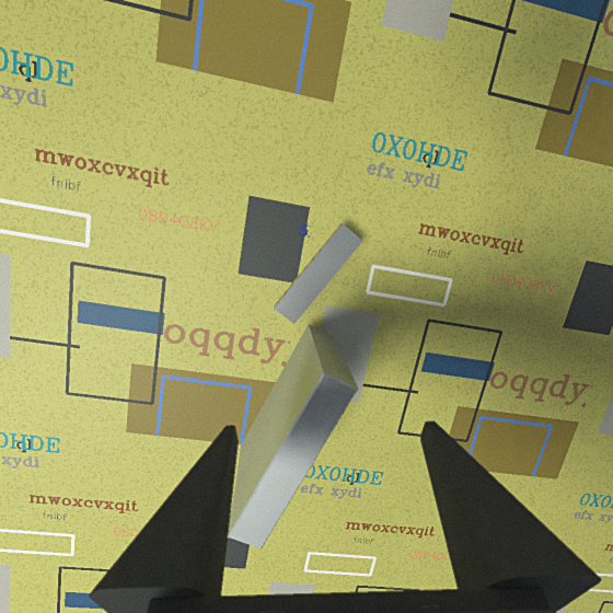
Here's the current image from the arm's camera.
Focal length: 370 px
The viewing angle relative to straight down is 15 deg.
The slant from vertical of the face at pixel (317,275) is 90 deg.
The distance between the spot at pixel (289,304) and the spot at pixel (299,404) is 64 millimetres.
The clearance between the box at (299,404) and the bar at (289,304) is 8 millimetres.
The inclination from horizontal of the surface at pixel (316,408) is 0 deg.
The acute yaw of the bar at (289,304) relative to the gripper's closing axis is 50 deg.
